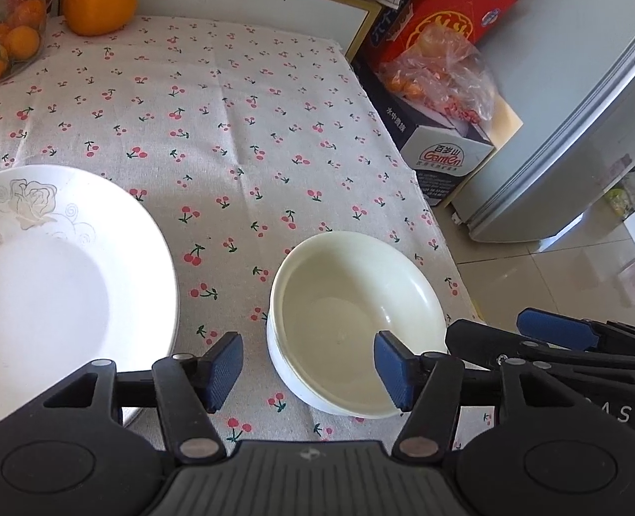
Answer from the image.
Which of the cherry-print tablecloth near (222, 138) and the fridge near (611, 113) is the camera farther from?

the fridge

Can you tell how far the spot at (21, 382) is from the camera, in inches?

5.6 in

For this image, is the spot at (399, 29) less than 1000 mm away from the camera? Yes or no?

yes

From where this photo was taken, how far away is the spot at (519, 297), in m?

0.907 m

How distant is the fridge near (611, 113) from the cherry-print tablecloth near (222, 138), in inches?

28.5 in

